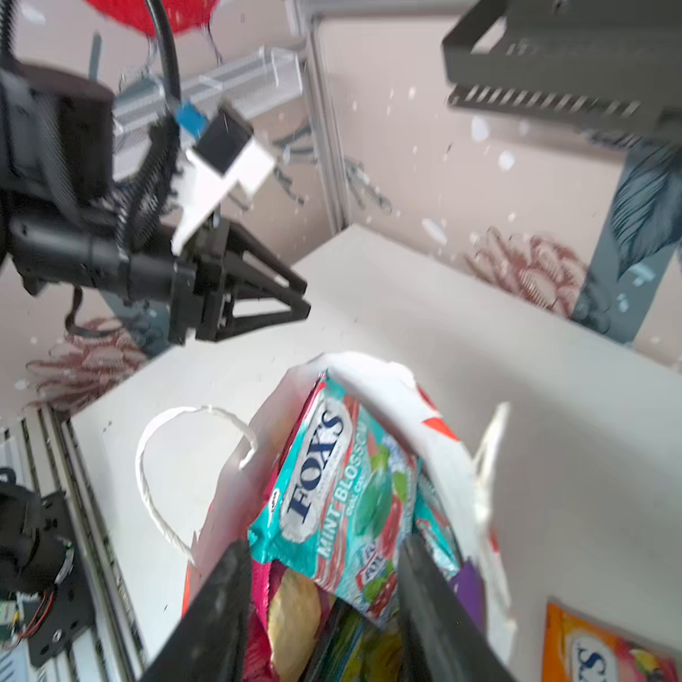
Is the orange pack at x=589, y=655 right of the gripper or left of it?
right
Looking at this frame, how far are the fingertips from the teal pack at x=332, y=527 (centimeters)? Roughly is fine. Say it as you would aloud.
nineteen centimetres
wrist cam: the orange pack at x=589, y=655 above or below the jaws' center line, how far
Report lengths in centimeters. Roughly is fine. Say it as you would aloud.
thirty centimetres down
